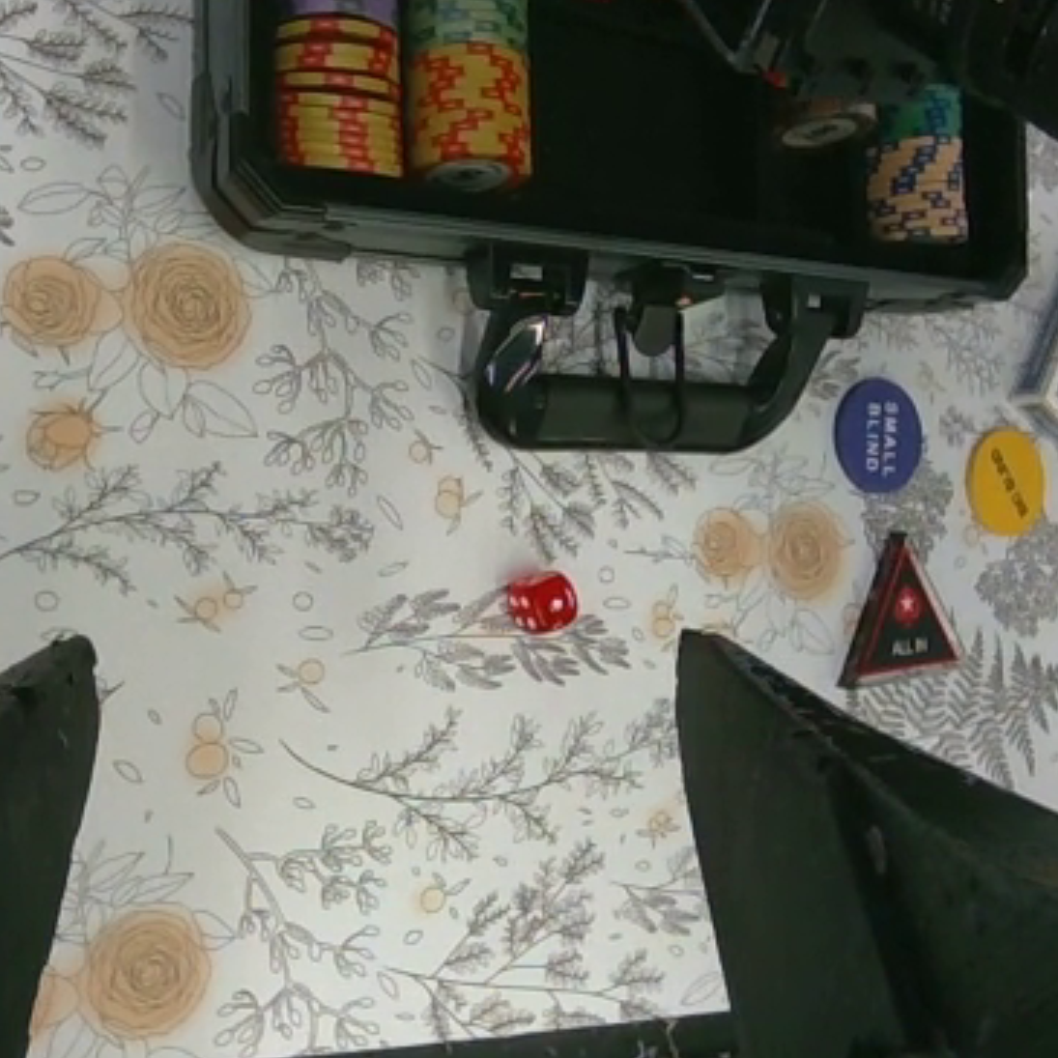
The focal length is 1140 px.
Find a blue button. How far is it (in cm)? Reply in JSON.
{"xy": [879, 424], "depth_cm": 46.9}
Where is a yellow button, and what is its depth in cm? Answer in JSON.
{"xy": [1007, 468], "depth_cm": 50.4}
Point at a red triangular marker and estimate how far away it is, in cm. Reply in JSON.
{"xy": [905, 636], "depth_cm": 46.8}
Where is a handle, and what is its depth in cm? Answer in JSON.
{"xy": [531, 410], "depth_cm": 37.6}
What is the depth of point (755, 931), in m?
0.116
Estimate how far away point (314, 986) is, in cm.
36.3
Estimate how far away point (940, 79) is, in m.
0.339
